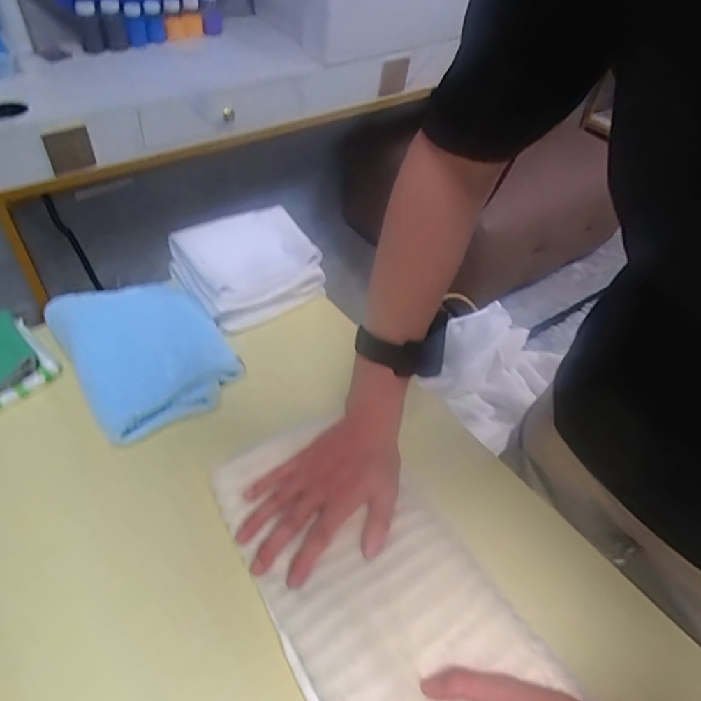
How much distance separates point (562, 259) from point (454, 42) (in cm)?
82.7

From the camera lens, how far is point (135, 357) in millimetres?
594

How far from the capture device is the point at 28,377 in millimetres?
569

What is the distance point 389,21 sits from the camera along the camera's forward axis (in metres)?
1.356

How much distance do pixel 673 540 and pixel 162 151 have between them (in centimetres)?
114.5

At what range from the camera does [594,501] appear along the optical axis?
1.776ft

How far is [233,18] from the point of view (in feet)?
4.320

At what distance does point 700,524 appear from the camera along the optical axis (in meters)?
0.464

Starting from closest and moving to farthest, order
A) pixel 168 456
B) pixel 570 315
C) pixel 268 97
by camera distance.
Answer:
pixel 168 456 → pixel 268 97 → pixel 570 315

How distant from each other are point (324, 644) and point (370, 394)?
8.03 inches

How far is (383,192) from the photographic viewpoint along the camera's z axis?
2.199 meters

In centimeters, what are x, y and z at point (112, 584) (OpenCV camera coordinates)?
(-27.9, 27.3, 59.8)

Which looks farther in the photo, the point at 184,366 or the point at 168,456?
the point at 168,456

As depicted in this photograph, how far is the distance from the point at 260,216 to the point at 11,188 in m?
0.640

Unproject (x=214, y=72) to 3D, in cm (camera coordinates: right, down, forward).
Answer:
(-32.2, -65.7, 119.3)

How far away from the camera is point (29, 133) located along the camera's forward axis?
96.0 centimetres

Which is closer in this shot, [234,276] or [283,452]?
[283,452]

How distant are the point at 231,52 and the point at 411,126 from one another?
114.6 centimetres

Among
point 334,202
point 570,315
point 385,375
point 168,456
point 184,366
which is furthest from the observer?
point 334,202

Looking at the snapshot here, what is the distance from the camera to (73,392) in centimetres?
60.6

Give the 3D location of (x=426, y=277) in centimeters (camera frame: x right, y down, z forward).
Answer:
(6.4, -6.2, 44.4)

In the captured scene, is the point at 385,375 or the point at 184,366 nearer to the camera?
the point at 385,375

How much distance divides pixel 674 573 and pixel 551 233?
57.35 inches
